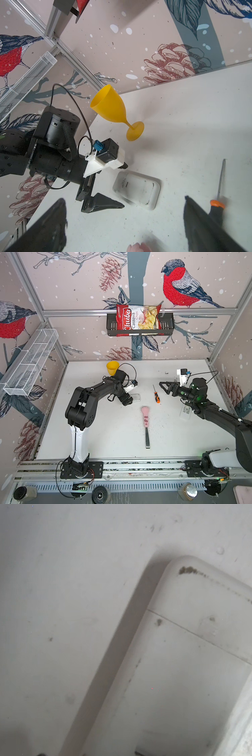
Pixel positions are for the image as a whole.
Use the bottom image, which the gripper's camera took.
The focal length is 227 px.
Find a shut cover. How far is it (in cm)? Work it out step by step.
Position in the image: (181, 711)
Edges: (110, 688), (219, 741)
Apparent span = √((219 - 110)² + (741 - 688)²) = 121 px
True span ≈ 5.4 cm
Depth = focal length × true span / apparent span = 227 × 5.4 / 121 = 10.1 cm
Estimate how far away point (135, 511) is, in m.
0.109
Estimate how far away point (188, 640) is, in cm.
9.9
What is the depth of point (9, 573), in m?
0.111
